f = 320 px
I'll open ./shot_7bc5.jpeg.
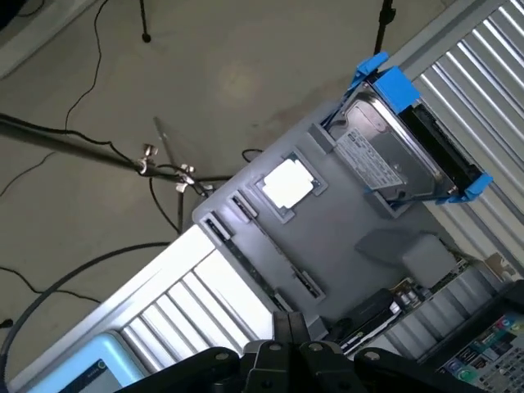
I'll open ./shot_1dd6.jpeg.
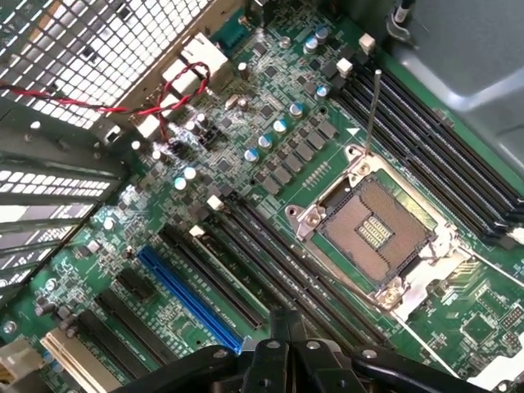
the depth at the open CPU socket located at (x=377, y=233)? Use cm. Roughly 21.1 cm.
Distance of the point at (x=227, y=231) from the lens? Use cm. Roughly 21.0 cm.
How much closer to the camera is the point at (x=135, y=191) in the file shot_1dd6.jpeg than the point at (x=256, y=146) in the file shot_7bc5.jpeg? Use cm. 99.2 cm.
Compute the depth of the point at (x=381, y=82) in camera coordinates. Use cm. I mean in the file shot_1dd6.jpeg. Roughly 21.1 cm.
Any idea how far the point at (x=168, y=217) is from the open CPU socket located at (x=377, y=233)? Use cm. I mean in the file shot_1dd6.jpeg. Roughly 13.9 cm.
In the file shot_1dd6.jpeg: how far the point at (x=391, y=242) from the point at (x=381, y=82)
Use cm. Roughly 10.6 cm.
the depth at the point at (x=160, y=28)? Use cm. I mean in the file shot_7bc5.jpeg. Roughly 123.3 cm.
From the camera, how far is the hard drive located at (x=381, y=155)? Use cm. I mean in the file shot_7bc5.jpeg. Roughly 25.6 cm.
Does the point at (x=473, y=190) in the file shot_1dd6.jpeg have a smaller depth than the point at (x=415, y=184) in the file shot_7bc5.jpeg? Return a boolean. True
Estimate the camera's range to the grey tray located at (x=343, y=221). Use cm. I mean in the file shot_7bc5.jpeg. Roughly 35.5 cm.
